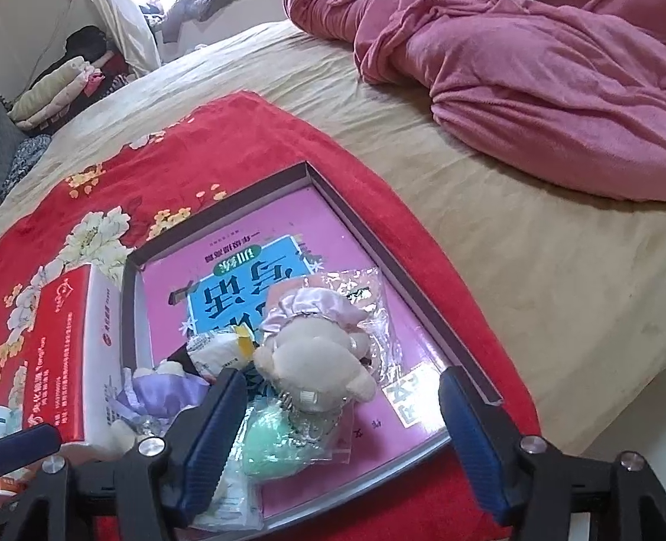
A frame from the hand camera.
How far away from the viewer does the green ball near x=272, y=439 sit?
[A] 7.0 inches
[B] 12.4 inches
A
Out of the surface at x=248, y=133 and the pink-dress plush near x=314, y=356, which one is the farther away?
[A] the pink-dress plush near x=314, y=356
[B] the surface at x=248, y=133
B
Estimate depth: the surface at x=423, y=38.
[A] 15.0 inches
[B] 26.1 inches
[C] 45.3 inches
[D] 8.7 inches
A
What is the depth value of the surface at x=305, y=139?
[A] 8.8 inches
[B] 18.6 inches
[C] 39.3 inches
B
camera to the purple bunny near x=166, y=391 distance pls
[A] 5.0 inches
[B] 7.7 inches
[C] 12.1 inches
B
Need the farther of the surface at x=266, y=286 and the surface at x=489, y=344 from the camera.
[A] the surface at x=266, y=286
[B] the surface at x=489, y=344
A
